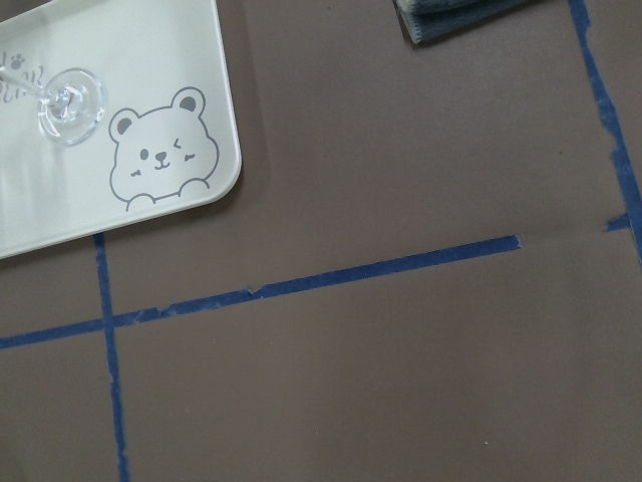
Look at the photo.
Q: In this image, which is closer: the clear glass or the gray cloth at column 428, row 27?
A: Between the clear glass and the gray cloth at column 428, row 27, the one closer to the camera is the gray cloth.
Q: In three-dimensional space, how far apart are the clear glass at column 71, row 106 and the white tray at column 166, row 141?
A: In the real scene, the clear glass at column 71, row 106 and the white tray at column 166, row 141 are separated by 103 mm, point to point.
